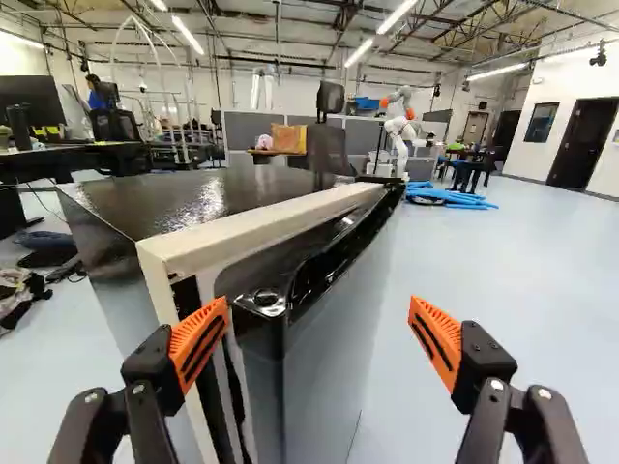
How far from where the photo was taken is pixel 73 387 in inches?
33.07

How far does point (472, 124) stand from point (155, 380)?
907.2 centimetres

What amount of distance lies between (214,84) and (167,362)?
321.78 inches

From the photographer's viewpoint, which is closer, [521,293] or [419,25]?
[521,293]

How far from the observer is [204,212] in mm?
262

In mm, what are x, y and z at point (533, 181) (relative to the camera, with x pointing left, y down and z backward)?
(-5791, -1624, -6132)

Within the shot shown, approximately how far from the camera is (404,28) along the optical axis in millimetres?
6076

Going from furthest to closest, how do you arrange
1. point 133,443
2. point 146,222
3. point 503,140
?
point 503,140
point 146,222
point 133,443

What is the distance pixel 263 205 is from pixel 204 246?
12.4 cm

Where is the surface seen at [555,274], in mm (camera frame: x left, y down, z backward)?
(-1892, 262, -1806)

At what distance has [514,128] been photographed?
6576 millimetres

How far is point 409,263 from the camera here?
1849 mm

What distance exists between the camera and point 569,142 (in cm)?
534.3

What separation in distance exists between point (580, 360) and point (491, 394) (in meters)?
1.611

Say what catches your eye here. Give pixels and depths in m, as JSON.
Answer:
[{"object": "fridge", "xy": [208, 193], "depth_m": 0.336}]

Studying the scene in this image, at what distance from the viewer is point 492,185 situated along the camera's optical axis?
5437mm

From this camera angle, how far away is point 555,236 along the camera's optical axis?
257.8cm

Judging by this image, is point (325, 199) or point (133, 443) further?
point (325, 199)
